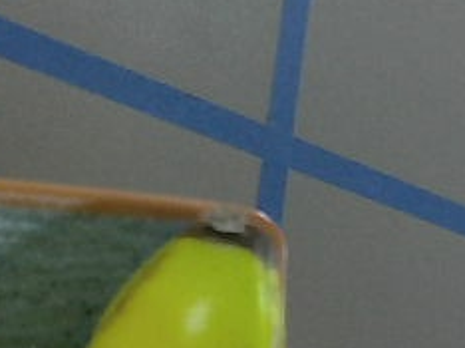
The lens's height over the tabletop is 20.2cm.
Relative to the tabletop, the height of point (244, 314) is 10.1cm.
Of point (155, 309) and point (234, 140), point (155, 309) is higher.
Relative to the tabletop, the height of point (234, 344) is 10.0cm.
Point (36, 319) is 5.9cm above the tabletop.
